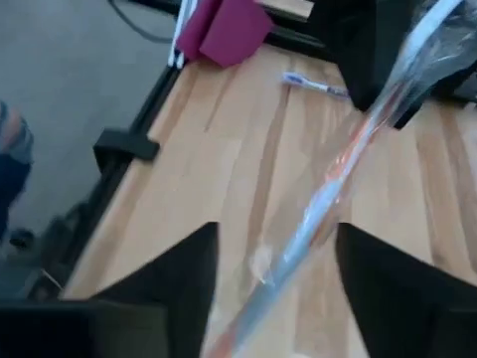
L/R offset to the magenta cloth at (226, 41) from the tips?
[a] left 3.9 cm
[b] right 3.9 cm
[a]
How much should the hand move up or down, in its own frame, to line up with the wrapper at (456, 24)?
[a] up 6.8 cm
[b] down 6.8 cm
[a]
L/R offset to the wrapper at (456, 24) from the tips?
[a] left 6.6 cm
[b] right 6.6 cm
[b]
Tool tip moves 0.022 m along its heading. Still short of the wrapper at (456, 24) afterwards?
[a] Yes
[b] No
[a]
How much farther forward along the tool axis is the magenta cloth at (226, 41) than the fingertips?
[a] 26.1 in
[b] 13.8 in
[b]
